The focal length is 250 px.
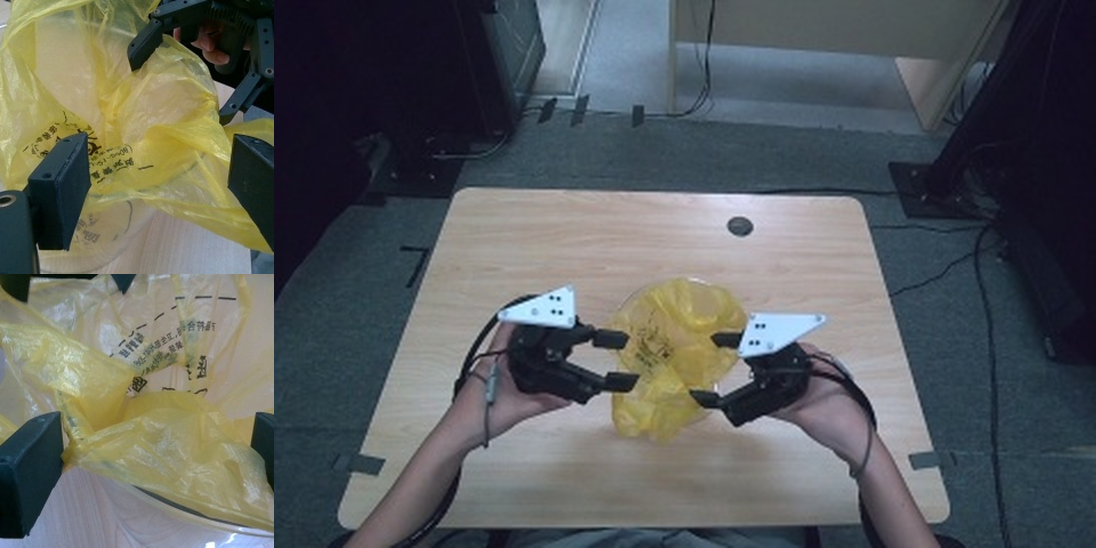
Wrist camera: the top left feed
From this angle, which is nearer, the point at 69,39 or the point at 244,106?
the point at 244,106

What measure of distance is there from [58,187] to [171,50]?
161 millimetres

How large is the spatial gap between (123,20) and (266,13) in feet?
0.37

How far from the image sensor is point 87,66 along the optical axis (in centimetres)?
21.7

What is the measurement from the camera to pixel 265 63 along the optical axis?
169mm

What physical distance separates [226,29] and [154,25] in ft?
0.22

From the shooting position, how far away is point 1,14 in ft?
1.62

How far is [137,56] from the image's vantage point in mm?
195

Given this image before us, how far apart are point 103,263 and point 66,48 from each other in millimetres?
196

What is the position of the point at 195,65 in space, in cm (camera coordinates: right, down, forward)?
(4.5, -5.5, 18.9)

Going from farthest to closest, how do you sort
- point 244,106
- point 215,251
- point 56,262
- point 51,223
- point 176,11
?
point 215,251
point 56,262
point 176,11
point 244,106
point 51,223

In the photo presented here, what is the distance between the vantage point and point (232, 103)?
0.537 feet

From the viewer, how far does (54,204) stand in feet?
0.23

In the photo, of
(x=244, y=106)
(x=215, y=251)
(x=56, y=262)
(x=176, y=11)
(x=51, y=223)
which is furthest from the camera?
(x=215, y=251)

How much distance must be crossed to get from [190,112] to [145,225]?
0.14m

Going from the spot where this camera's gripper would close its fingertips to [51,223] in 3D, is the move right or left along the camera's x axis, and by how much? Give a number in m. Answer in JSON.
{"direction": "left", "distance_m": 0.034}

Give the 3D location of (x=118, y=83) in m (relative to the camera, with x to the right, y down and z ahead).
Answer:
(-0.016, -0.046, 0.215)

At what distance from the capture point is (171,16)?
0.20 meters

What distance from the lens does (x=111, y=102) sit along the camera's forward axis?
213 millimetres

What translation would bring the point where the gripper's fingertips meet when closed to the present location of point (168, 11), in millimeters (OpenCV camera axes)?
(14, -105, 79)

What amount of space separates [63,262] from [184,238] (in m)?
0.13

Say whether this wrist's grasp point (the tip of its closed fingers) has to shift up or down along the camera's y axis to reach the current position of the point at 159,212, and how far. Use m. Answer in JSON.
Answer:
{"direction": "down", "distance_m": 0.079}

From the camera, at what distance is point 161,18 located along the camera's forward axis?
195 mm

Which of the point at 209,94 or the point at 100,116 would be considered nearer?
the point at 209,94

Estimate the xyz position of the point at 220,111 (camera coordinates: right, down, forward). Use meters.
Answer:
(0.056, -0.017, 0.164)

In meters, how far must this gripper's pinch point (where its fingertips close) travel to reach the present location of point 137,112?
0.09

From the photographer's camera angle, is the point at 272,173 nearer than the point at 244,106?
Yes
